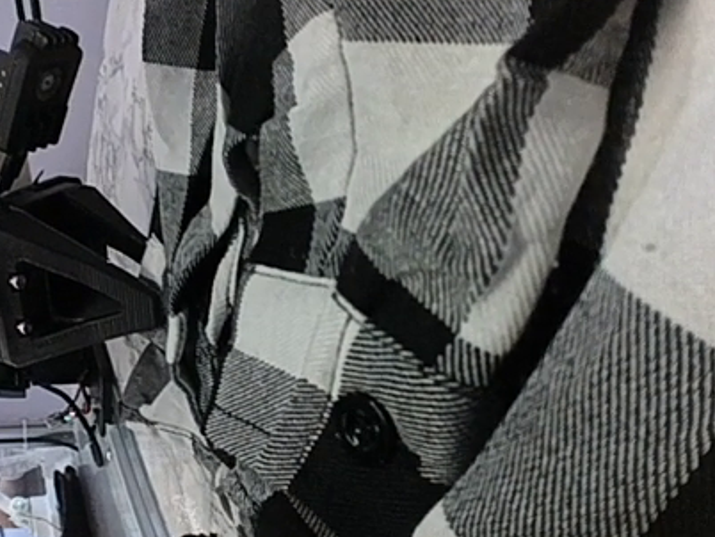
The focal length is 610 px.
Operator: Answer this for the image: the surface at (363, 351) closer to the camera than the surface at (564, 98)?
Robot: No.
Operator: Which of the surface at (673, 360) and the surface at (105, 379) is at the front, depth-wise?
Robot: The surface at (673, 360).
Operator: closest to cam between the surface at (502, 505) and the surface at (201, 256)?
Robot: The surface at (502, 505).
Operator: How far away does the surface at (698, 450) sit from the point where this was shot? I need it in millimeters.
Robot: 61 millimeters.
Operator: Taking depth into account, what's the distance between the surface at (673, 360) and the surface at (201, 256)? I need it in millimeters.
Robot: 146 millimeters.
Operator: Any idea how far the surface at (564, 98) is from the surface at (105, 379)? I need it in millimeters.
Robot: 489 millimeters.
